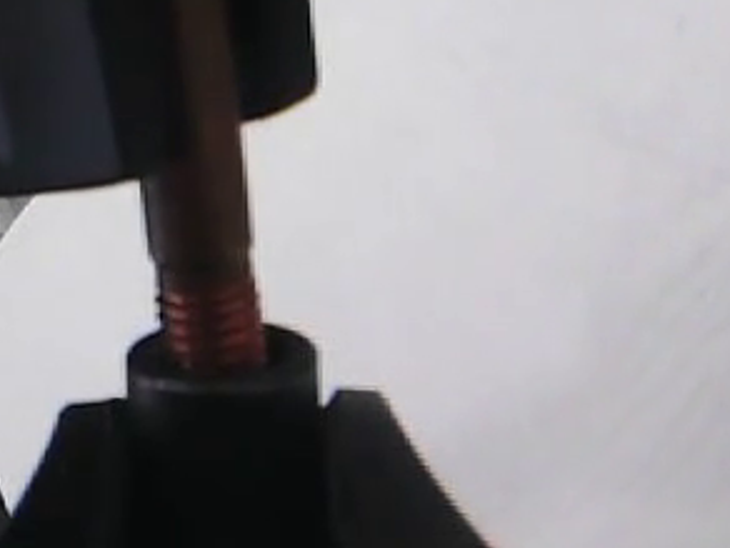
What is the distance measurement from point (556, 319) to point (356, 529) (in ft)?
1.192

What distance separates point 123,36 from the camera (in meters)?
0.097

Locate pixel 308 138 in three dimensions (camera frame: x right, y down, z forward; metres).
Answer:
(-0.026, -0.064, 0.585)

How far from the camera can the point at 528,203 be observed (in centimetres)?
48.2

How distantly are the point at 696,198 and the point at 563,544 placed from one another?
12.2cm

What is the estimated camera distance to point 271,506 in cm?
10.6

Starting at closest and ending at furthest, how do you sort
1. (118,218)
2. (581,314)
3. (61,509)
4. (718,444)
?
(61,509) < (718,444) < (581,314) < (118,218)

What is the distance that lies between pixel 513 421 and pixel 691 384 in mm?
64

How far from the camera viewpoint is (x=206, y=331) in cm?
10.5

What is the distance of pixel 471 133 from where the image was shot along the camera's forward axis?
51.7 centimetres

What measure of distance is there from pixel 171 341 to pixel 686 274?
343mm

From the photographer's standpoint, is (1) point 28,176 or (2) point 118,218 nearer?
(1) point 28,176

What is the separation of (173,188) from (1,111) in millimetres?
18

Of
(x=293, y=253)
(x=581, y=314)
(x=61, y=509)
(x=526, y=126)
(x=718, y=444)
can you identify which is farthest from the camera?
(x=293, y=253)

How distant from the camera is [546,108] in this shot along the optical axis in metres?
0.497

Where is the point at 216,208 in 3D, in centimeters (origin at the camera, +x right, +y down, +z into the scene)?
(-1.2, -0.5, 10.2)

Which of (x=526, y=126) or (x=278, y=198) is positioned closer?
(x=526, y=126)

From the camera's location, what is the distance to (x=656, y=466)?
40.6 cm

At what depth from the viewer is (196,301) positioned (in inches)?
4.10

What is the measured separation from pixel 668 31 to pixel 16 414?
38.0cm

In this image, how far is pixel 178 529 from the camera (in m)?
0.105

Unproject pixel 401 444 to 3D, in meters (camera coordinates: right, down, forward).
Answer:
(0.003, 0.014, 0.108)

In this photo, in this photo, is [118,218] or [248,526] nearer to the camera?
[248,526]
